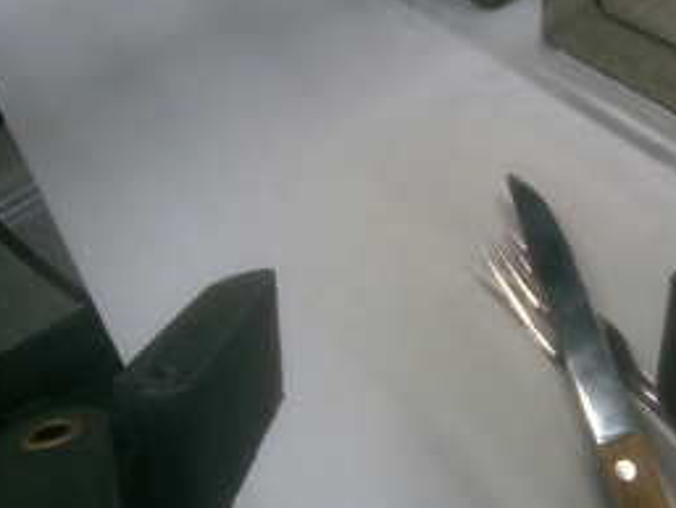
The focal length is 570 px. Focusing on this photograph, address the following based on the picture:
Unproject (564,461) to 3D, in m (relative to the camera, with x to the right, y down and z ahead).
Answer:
(0.069, 0.064, 0.167)

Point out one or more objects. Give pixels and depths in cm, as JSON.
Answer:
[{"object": "wooden-handled knife", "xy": [577, 332], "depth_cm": 17.7}, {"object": "fork", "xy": [511, 267], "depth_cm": 21.0}]

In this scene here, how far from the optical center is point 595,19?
0.782 feet

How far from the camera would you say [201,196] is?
0.266 metres

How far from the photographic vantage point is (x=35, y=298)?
111.6 cm

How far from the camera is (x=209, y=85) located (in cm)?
31.2

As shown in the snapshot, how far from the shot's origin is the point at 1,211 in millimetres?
1241

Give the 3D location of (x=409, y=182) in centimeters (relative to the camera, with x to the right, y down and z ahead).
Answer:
(3.1, -3.0, 24.5)

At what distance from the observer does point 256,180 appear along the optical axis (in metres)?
0.265

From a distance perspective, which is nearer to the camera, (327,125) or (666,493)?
(666,493)

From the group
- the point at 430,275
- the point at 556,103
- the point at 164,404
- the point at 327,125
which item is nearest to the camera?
the point at 164,404

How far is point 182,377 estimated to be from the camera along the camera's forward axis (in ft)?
0.224

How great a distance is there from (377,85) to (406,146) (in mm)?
46

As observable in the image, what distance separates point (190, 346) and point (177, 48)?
29.7 centimetres

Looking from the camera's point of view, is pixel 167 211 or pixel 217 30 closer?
pixel 167 211

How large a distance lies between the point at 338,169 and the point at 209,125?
7.7cm

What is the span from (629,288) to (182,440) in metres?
0.176

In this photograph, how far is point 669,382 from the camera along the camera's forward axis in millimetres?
93
